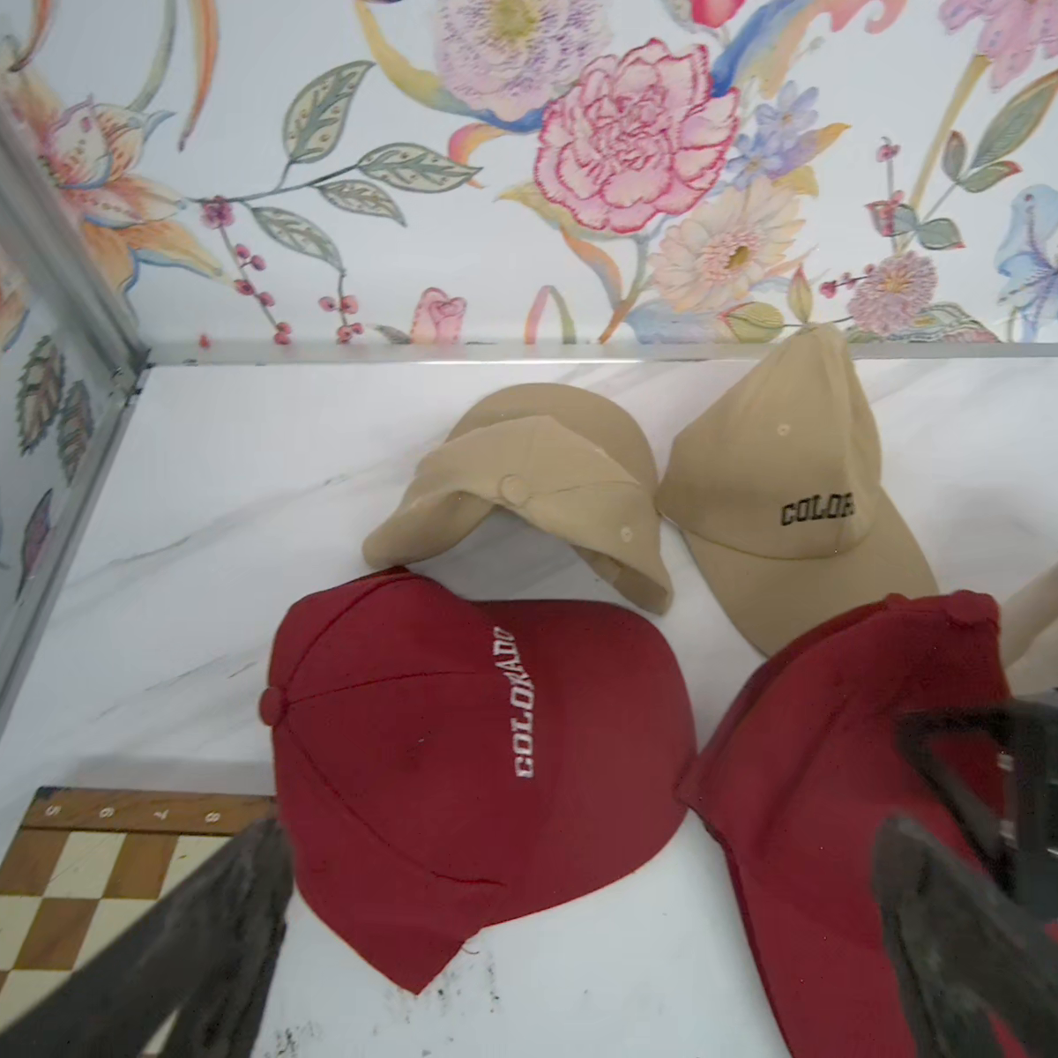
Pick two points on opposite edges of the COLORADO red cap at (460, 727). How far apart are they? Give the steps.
Real size ≈ 18.8 cm
Edge pixels: (374, 575), (560, 903)
Size in pixels = sqrt((560 - 374)^2 + (903 - 575)^2) = 377 px
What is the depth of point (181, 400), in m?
0.474
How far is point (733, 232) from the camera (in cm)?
52.2
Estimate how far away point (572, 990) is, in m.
0.295
